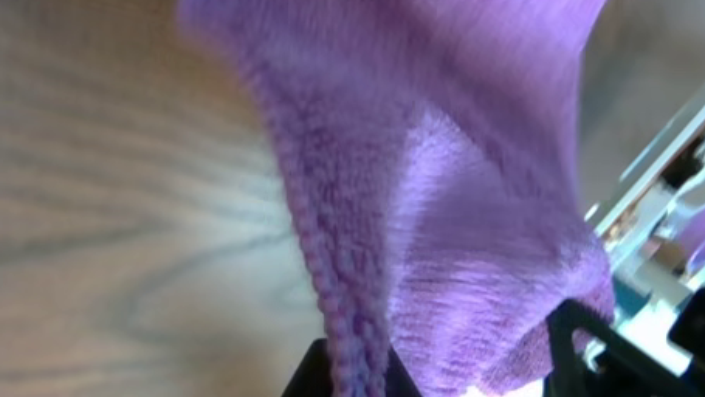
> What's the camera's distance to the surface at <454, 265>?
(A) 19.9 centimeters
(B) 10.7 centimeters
A
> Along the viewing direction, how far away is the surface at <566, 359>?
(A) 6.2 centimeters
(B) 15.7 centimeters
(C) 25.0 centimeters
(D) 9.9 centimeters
C
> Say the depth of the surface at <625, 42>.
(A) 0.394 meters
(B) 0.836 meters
A
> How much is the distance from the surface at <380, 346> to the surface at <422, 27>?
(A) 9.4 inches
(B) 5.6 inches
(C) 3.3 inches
B
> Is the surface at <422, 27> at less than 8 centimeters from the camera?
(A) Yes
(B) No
B
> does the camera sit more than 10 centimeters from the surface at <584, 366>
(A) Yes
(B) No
A
